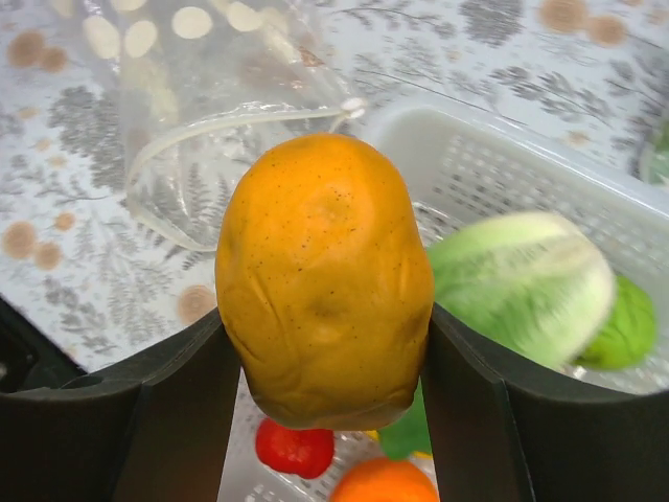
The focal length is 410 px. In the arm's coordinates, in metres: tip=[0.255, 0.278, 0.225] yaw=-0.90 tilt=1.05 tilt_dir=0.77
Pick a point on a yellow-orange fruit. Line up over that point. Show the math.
Yellow-orange fruit: at (323, 282)
Where the gripper would land: (331, 308)
Error right in the picture ≈ 0.007 m
Error up in the picture ≈ 0.004 m
Picture right, in the arm's axes = (cos(yaw), sin(yaw)) = (cos(-0.90), sin(-0.90)) = (0.622, -0.783)
Picture up, in the arm's axes = (-sin(yaw), cos(yaw)) = (0.783, 0.622)
Move = error right · picture right + error up · picture up = 0.007 · (0.622, -0.783) + 0.004 · (0.783, 0.622) = (0.007, -0.003) m
Target = tip + move = (0.255, 0.278) + (0.007, -0.003) = (0.262, 0.275) m
Distance to move = √(0.007² + (-0.003)²) = 0.008 m
Lined up to begin with (within 0.02 m)? 0.008 < 0.02, so yes
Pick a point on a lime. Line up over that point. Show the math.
Lime: at (627, 324)
Where the gripper would land: (331, 308)
Error right in the picture ≈ 0.159 m
Error up in the picture ≈ -0.005 m
Picture right, in the arm's axes = (cos(yaw), sin(yaw)) = (cos(-0.90), sin(-0.90)) = (0.622, -0.783)
Picture up, in the arm's axes = (-sin(yaw), cos(yaw)) = (0.783, 0.622)
Move = error right · picture right + error up · picture up = 0.159 · (0.622, -0.783) + (-0.005) · (0.783, 0.622) = (0.095, -0.128) m
Target = tip + move = (0.255, 0.278) + (0.095, -0.128) = (0.350, 0.150) m
Distance to move = √(0.095² + (-0.128)²) = 0.159 m
Lined up to begin with (within 0.02 m)? 0.159 ≥ 0.02, so no
